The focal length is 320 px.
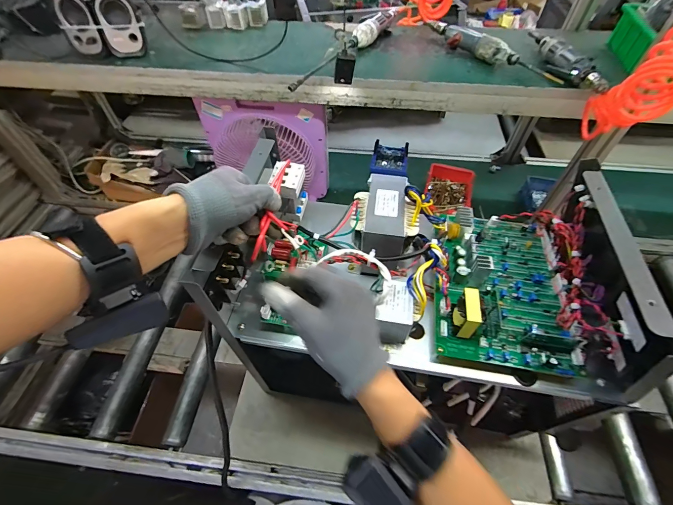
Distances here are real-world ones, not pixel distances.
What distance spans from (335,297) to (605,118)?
2.053ft

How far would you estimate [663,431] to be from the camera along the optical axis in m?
0.881

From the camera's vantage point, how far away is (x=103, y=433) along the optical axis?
2.178 feet

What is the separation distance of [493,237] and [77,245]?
1.696 feet

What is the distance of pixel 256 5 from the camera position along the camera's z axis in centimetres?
82.1

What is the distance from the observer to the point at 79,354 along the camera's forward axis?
0.758m

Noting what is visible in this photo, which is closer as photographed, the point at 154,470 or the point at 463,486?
the point at 463,486

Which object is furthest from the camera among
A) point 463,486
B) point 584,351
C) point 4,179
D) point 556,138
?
point 556,138

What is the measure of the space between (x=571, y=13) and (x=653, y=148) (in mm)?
768

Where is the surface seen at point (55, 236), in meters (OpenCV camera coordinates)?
(-0.195, -0.011, 0.225)

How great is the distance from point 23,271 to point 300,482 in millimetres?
577

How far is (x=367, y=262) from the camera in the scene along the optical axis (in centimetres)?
41.0

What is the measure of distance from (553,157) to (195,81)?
1179mm

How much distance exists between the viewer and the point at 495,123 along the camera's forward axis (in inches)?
48.06

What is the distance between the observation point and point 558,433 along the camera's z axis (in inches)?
22.15

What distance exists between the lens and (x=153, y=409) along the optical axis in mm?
1027

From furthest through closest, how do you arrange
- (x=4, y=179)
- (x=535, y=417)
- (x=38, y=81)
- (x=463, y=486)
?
(x=4, y=179) → (x=38, y=81) → (x=535, y=417) → (x=463, y=486)

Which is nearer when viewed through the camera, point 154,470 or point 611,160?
point 154,470

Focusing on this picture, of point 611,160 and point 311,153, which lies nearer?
point 311,153

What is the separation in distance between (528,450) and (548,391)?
33.9cm

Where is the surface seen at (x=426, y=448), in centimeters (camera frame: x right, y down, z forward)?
(7.3, 15.8, 26.2)

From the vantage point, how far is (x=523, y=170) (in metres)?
1.093

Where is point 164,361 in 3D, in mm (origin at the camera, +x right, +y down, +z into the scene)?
(-511, 322, 962)
